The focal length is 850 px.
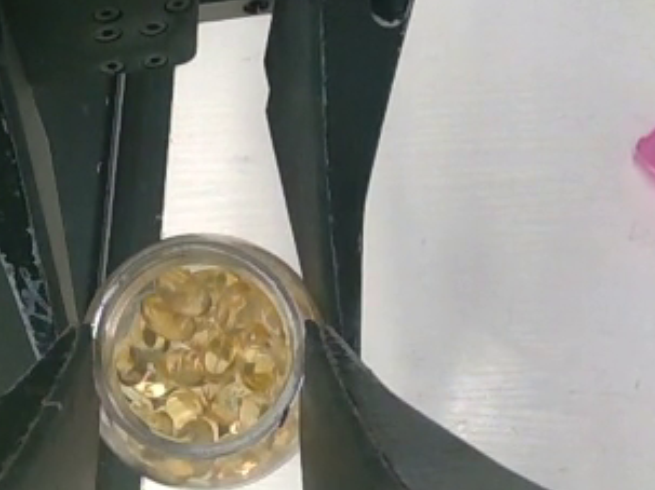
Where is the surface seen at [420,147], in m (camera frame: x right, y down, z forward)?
(0.044, -0.048, 0.426)

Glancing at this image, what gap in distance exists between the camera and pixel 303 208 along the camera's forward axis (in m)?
0.175

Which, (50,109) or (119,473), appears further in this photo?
(50,109)

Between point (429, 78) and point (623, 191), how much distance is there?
0.349ft

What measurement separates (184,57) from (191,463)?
0.098m

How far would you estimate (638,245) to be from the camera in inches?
15.67

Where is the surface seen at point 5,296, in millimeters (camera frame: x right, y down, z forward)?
(-174, 28, 439)

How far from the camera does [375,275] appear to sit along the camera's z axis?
0.413m

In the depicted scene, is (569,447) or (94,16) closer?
(94,16)

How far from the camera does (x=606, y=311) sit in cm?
39.3

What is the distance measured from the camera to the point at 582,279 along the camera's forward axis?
398 mm

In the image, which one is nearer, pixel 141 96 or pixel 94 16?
pixel 94 16

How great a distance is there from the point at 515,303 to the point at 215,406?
0.906 ft

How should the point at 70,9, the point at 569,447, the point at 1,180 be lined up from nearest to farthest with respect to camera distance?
the point at 1,180
the point at 70,9
the point at 569,447

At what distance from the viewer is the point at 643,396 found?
1.251 ft

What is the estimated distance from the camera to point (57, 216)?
0.513 feet

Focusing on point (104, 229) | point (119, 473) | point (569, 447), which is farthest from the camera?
point (104, 229)

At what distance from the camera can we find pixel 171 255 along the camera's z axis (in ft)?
0.480

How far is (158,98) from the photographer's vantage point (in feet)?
1.507

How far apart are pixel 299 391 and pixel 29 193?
57 mm

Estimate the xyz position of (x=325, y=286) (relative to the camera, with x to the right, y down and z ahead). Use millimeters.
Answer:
(-1, 8, 169)

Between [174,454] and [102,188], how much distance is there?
335mm

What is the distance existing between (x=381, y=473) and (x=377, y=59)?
0.082 m
